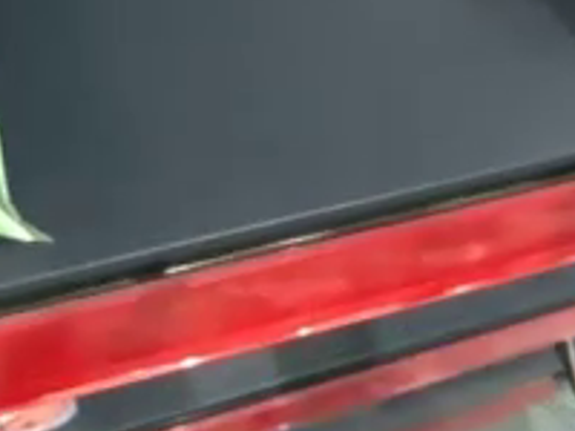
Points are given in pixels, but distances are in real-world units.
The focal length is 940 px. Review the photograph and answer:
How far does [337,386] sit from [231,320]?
17.07 inches

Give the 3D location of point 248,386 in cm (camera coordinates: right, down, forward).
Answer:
(-2.9, 13.1, 72.4)

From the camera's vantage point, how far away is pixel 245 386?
28.49 inches

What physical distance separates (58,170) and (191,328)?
2.70 inches

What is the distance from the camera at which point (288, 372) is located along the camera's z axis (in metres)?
0.73

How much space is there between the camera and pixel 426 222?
337mm

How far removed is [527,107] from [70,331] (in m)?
0.18

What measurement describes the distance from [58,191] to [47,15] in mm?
66

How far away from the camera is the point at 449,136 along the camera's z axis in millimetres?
348

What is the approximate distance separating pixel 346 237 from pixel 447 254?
0.04m

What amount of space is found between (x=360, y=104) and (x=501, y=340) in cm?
48.9

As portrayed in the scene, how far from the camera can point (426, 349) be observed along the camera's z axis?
0.76 m

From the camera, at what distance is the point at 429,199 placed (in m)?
0.34

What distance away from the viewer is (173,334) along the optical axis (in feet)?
1.05

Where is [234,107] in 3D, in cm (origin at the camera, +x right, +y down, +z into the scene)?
(-1.8, -3.7, 33.4)

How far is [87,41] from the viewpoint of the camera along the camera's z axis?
1.087 ft

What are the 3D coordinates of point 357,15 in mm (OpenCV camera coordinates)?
(26, -73, 358)

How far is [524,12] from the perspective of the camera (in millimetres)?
375
